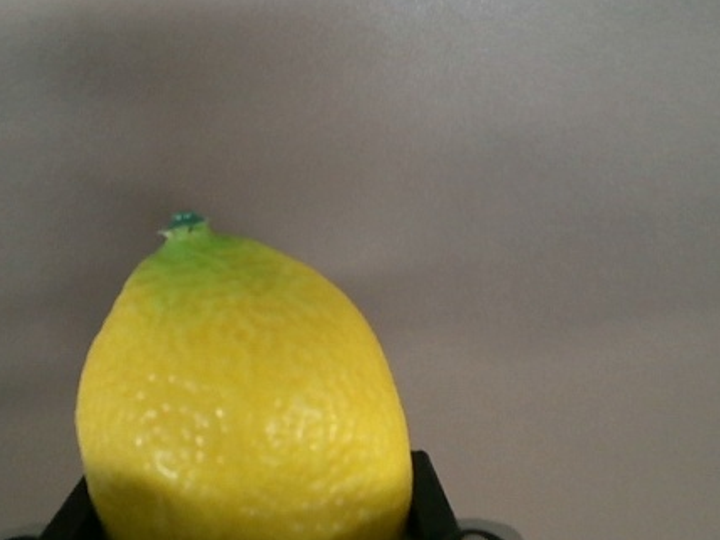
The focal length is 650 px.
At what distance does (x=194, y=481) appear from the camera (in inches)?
4.46

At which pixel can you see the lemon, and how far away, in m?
[244, 438], 0.114 m

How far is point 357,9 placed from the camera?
8.53 inches

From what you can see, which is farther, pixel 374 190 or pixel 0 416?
pixel 0 416

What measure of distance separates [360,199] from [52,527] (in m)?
0.155

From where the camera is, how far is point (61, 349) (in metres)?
0.258

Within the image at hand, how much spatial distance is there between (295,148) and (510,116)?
0.077m

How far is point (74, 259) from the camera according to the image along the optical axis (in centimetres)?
24.4

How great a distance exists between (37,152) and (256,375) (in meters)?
0.160

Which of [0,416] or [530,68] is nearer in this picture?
[530,68]

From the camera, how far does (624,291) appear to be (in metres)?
0.264

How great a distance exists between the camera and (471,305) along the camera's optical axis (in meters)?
0.261

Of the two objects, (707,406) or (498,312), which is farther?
(707,406)

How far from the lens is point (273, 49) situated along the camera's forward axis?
0.220 metres

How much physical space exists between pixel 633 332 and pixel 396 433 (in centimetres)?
17.0

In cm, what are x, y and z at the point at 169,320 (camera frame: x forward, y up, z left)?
(12.4, -1.0, 3.7)

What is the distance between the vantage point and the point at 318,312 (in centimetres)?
13.3

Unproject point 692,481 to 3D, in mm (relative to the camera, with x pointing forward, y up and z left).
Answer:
(301, -93, -145)
